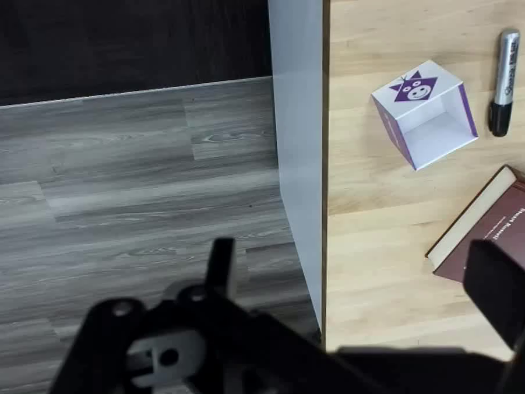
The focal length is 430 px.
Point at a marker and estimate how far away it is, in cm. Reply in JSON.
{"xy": [506, 75], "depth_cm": 53.2}
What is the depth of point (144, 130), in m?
1.463
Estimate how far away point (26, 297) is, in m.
1.850
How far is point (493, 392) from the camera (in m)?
0.085
